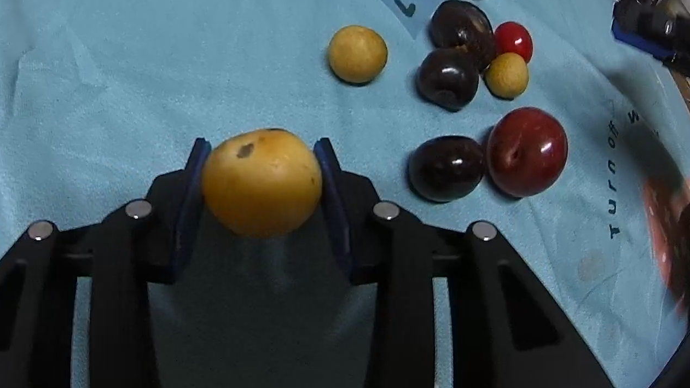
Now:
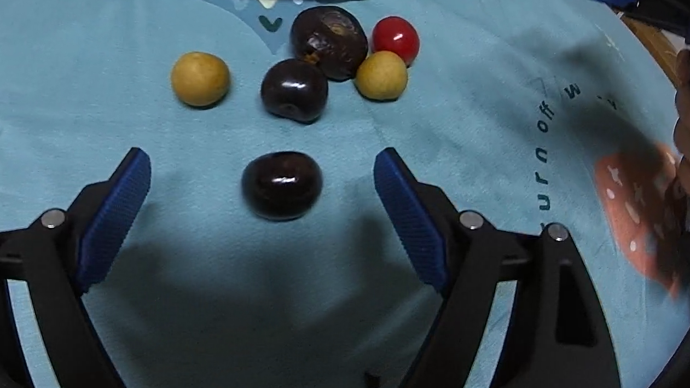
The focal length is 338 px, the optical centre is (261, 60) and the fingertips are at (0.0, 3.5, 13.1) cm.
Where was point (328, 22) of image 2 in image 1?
[470, 17]
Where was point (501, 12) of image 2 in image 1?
[580, 32]
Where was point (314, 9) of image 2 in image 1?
[455, 1]
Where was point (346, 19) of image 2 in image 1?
[482, 17]
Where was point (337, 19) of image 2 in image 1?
[476, 16]
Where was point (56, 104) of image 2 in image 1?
[180, 63]
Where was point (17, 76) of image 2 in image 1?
[120, 24]
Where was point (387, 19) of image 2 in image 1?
[508, 23]
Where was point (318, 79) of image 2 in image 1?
[472, 70]
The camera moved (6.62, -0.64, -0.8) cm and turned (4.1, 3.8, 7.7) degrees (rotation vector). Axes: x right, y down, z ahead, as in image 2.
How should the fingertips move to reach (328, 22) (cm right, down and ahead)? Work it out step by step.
In image 1: (470, 17)
Lens distortion: too large to triangulate
Depth by eye ~ 18.0 cm
Right of the camera = (x - centre x) * depth / focal length = (328 - 261) * 18.0 / 338 = 3.6 cm
Down from the camera = (y - centre y) * depth / focal length = (22 - 60) * 18.0 / 338 = -2.0 cm
Offset = (right, down, depth) - fingertips = (3.6, -2.0, 18.0) - (0.0, 3.5, 13.1) = (3.6, -5.5, 4.9) cm
Would the fingertips close on that exact spot? no
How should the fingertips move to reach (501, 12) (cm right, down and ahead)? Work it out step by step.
In image 1: (580, 32)
Lens distortion: too large to triangulate
Depth by eye ~ 22.3 cm
Right of the camera ~ 19.7 cm
Down from the camera ~ -3.9 cm
Offset = (right, down, depth) - fingertips = (19.7, -3.9, 22.3) - (0.0, 3.5, 13.1) = (19.7, -7.4, 9.2) cm
Would the fingertips close on that exact spot? no
